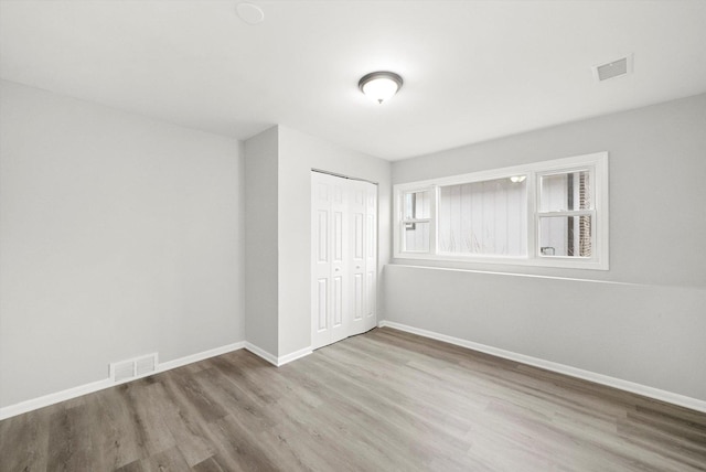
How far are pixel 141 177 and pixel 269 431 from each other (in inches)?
106

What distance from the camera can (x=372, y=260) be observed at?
4.44m

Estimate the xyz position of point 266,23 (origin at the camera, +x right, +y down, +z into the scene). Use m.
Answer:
(-0.51, -1.25, 1.71)

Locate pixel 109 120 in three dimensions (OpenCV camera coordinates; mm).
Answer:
(-2326, -1102, 2762)

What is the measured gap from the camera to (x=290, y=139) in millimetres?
3332

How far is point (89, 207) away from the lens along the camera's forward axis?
2.64 m

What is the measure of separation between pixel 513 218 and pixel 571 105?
54.3 inches

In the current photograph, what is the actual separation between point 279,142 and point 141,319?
232 cm

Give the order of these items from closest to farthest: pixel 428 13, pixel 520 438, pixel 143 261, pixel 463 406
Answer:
pixel 428 13 < pixel 520 438 < pixel 463 406 < pixel 143 261

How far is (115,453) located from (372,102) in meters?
3.28

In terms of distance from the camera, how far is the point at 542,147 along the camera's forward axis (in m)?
3.34

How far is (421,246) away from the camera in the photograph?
4566mm

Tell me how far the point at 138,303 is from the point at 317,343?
1.97m

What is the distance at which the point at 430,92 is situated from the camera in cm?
251

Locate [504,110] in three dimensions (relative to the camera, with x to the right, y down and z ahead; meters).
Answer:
(1.50, -1.24, 2.87)

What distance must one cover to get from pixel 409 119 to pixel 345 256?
191 centimetres

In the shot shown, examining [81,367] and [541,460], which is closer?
[541,460]

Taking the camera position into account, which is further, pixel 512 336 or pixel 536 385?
pixel 512 336

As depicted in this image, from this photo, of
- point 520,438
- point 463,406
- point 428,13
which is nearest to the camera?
point 428,13

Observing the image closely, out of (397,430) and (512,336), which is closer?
(397,430)

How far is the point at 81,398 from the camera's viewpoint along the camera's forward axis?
8.24 ft

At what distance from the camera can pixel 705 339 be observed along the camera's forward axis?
238cm

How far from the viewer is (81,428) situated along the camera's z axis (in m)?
2.13
